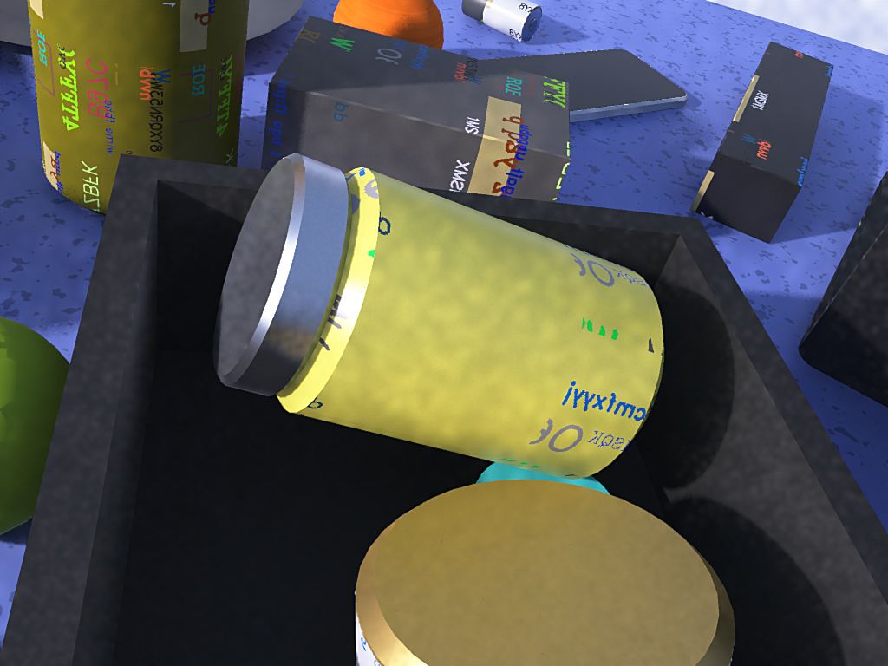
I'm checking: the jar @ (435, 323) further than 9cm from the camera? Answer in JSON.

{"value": true}

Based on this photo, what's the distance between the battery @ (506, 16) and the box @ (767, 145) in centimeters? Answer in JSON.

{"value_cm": 20.8}

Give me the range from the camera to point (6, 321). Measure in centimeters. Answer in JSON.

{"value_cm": 23.7}

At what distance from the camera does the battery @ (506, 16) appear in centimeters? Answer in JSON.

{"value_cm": 58.6}

